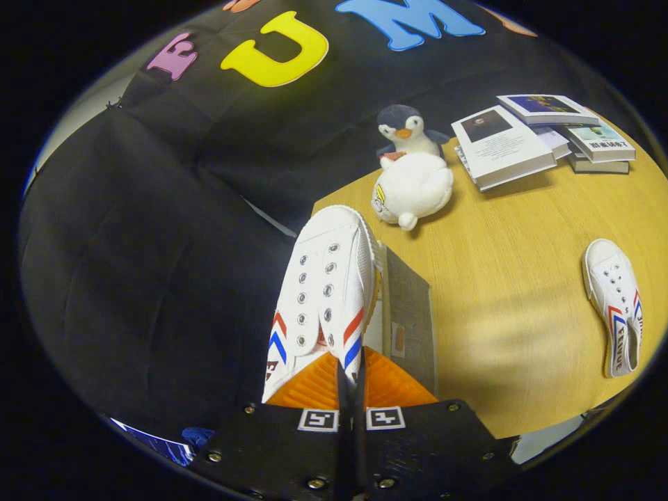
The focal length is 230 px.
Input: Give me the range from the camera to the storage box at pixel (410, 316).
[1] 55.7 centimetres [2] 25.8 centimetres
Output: 2
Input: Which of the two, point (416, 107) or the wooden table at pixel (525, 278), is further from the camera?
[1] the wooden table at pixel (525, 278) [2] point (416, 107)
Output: 2
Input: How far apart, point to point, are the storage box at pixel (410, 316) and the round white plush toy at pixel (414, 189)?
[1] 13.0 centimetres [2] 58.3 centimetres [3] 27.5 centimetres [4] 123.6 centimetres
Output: 3
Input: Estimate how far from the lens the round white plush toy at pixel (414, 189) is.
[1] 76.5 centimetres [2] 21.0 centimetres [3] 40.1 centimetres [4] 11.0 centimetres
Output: 3
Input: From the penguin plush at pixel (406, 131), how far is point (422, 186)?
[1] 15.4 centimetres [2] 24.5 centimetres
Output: 1
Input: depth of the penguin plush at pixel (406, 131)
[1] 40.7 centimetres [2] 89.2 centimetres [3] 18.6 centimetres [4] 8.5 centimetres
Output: 1
